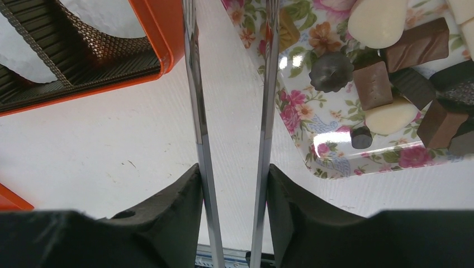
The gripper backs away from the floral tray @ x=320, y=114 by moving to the left.
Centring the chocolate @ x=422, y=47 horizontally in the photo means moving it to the left.
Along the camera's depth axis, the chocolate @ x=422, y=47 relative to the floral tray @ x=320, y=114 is closer.
